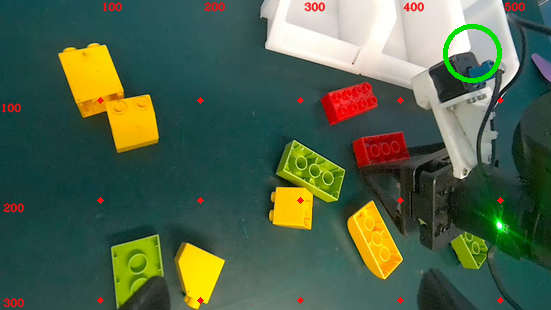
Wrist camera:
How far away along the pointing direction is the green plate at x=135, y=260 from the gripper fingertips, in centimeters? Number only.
9.1
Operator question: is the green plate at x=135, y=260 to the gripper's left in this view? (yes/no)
Yes.
